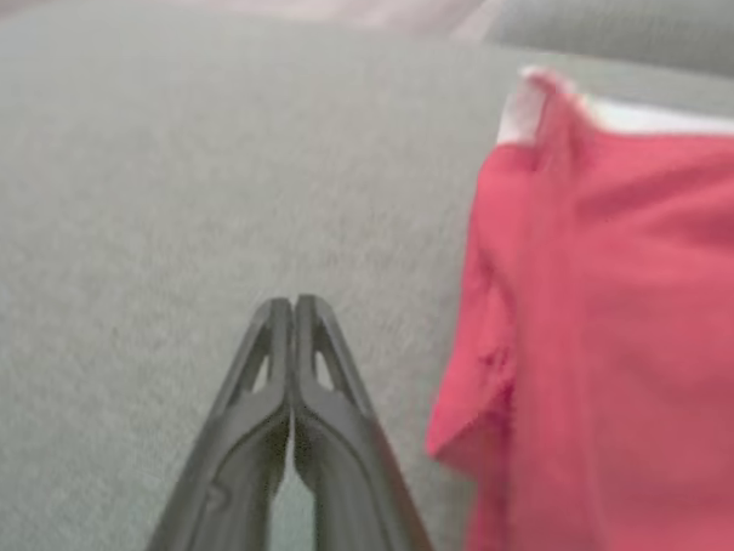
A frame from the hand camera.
Estimate the true distance between the point at (522, 227) and the point at (44, 293).
Answer:
My estimate is 16.4 cm.
Estimate the true distance between the point at (124, 37) and the point at (95, 321).
Answer:
My estimate is 28.4 cm.
Estimate the true distance between the point at (44, 115) and the point at (620, 331).
Answer:
My estimate is 30.6 cm.
which is deeper the point at (95, 321) or the point at (44, 115)
Answer:
The farther one is the point at (44, 115).
Work out how far the point at (124, 37) is from the camera's viewpoint.
Answer:
Roughly 39.6 cm.
